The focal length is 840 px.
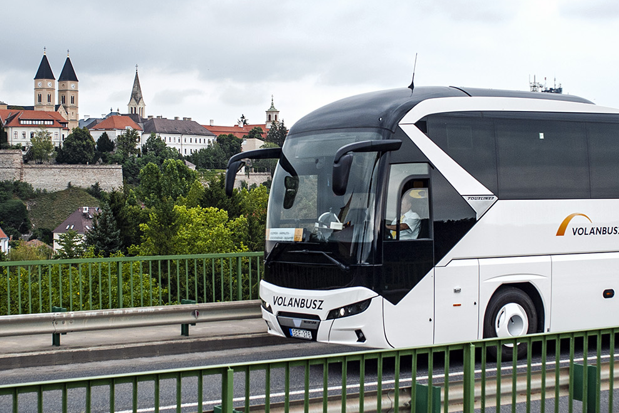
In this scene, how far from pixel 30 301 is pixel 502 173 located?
732 cm

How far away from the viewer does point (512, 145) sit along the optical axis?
10993 millimetres

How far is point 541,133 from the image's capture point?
37.0ft

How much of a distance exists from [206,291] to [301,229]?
5.92 meters

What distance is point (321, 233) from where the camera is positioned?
10.3 metres

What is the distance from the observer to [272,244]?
36.5 feet

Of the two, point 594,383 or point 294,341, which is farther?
point 294,341

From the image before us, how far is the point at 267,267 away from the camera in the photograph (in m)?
11.2

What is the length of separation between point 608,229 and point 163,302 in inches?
312

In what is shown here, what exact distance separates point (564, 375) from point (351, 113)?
4.85m

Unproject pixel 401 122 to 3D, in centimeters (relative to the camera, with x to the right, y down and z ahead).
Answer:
(113, -103, 1022)

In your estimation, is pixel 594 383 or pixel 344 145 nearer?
pixel 594 383

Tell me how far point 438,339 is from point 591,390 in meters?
4.15

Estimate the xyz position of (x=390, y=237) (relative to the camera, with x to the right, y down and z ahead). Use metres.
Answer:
(0.96, 0.36, 9.95)

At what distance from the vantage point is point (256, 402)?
331 inches

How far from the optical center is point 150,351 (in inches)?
448

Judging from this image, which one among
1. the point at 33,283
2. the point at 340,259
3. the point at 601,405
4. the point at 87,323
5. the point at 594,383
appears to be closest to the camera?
the point at 594,383

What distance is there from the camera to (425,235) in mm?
10151

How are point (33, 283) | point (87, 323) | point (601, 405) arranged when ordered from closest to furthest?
point (601, 405), point (87, 323), point (33, 283)

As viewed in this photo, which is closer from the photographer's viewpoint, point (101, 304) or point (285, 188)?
point (285, 188)

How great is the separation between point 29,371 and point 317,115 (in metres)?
4.84

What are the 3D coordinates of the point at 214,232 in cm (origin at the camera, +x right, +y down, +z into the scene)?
(-760, 212, 6876)

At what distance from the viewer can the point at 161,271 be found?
14.5 meters
